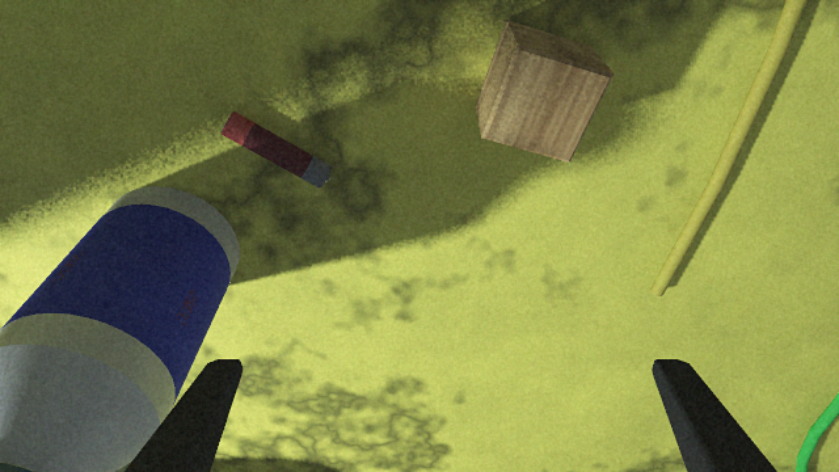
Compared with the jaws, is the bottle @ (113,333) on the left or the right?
left

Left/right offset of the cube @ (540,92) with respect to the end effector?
right 3.1 cm

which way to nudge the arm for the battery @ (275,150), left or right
left

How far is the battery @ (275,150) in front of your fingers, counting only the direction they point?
11.1 cm

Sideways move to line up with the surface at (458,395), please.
right 1.3 cm

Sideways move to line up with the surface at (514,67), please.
right 2.2 cm

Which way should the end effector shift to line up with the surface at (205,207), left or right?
left

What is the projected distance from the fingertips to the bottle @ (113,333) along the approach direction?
3.7 cm

